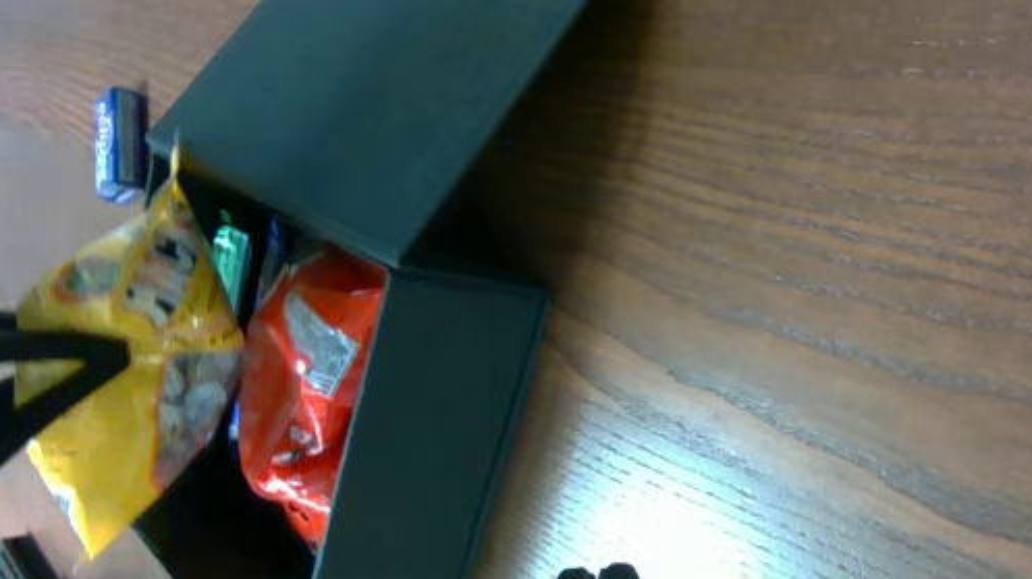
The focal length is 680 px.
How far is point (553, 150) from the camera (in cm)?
27.8
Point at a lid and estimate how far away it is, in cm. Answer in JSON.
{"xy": [337, 115], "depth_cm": 26.2}
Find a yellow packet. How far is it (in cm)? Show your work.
Location: (133, 291)
Endpoints: (54, 270), (208, 438)
Apparent span = sqrt((208 - 54)**2 + (438 - 270)**2) = 228 px
Physical span ~ 9.0 cm
Depth = focal length * physical span / apparent span = 680 * 9.0 / 228 = 26.8 cm
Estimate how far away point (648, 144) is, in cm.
25.2
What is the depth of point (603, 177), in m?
0.26
